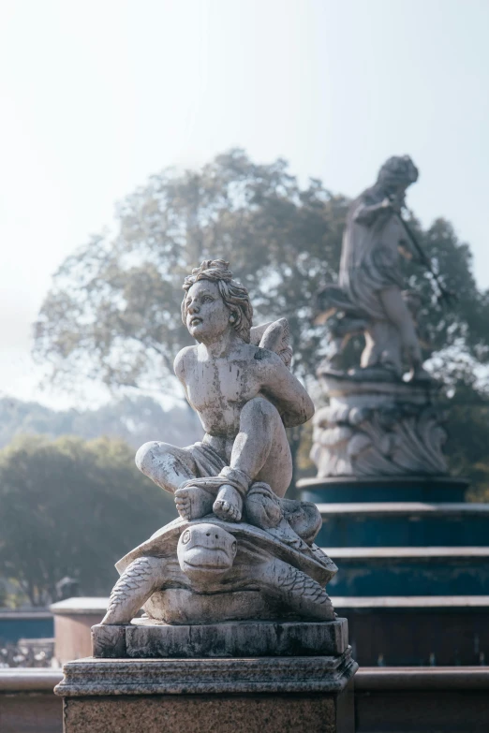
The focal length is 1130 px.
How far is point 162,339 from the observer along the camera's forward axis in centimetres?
2964

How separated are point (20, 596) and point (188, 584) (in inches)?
1335

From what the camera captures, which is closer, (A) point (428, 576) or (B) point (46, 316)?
(A) point (428, 576)

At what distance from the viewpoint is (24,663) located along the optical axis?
12.2 m

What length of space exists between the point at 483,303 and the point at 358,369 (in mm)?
17160

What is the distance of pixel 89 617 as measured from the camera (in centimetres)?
1109

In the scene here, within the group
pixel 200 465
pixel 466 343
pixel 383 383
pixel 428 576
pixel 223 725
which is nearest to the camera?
pixel 223 725

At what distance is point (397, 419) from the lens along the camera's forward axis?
15.6 meters

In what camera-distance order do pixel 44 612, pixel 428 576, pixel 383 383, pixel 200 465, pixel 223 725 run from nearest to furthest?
pixel 223 725 → pixel 200 465 → pixel 428 576 → pixel 383 383 → pixel 44 612

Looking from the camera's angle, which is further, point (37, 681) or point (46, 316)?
point (46, 316)

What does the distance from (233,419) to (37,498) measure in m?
29.7

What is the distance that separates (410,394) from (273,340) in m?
9.91

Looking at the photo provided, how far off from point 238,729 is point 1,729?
99.7 inches

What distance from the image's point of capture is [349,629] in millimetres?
10312

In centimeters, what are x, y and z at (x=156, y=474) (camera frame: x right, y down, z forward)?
(-45, 55, 575)

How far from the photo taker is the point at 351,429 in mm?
15641

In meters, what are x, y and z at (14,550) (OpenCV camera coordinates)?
(-6.64, 5.33, 32.62)

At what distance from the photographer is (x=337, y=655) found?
16.8ft

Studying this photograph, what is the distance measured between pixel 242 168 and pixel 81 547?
1194 cm

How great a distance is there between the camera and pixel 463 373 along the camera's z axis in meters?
30.6

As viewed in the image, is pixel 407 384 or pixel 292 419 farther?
pixel 407 384

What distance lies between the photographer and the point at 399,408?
15.6 metres

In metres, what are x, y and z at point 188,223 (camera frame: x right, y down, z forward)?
(-1.53, -3.93, 31.00)
